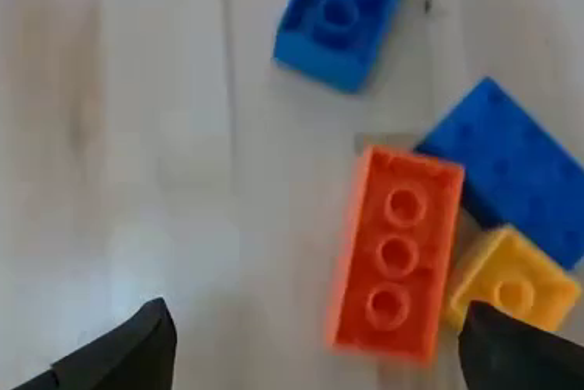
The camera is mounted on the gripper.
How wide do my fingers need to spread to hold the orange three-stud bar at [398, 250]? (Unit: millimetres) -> 33 millimetres.
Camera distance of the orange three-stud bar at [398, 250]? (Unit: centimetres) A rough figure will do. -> 16 centimetres.
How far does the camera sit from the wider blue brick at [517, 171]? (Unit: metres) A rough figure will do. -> 0.16 metres.
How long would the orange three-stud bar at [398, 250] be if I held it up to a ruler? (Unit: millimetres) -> 63 millimetres.
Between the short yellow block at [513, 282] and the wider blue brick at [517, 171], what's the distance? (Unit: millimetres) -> 36 millimetres.
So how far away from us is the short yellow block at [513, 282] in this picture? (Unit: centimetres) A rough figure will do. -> 16 centimetres.
